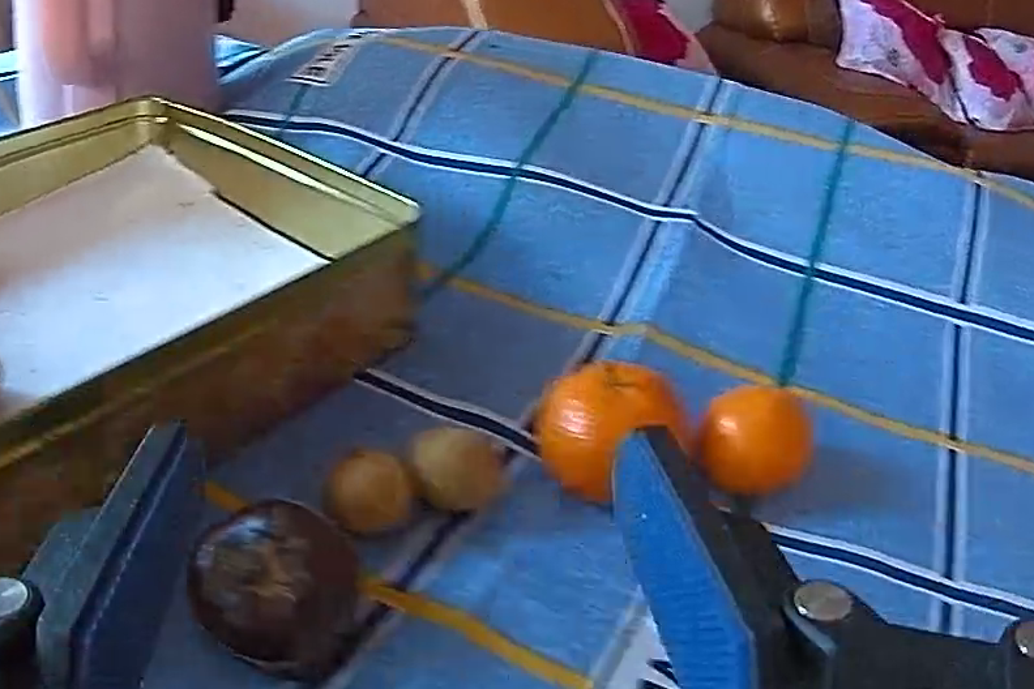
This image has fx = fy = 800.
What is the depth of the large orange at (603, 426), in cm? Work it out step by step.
True span ≈ 4.5 cm
Endpoints: (545, 467), (668, 382)
Apparent span = √((668 - 545)² + (467 - 382)²) = 150 px
Depth = focal length · true span / apparent span = 800 · 4.5 / 150 = 24.0 cm
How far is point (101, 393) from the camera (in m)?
0.20
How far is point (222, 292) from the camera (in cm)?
32.5
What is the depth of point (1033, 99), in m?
2.05
